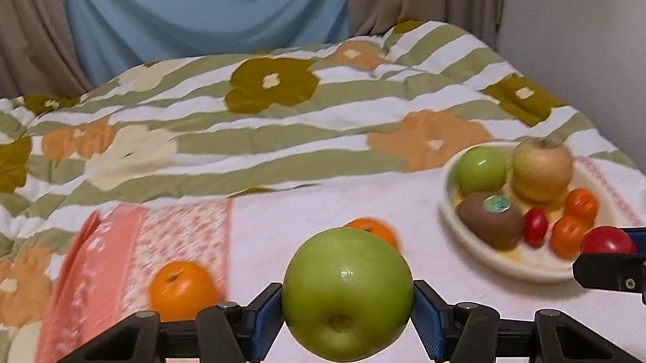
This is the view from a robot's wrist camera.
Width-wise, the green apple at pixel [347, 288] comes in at 5 cm.
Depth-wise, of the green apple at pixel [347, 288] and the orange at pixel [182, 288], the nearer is the green apple.
